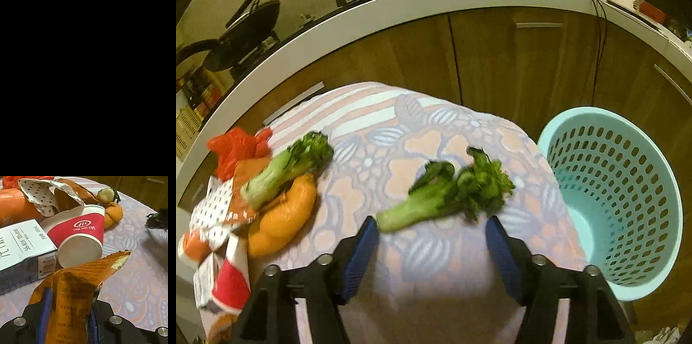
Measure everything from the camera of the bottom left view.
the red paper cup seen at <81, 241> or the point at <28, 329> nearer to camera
Going with the point at <28, 329>.

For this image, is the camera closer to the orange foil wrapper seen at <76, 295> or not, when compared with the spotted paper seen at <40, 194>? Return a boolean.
true

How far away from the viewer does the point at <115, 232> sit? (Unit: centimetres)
The depth is 25.8 centimetres.

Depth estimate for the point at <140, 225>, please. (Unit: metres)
Somewhere near 0.286 metres.

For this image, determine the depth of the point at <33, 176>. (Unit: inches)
Maybe 8.6 inches.

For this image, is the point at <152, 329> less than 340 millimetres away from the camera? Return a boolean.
true

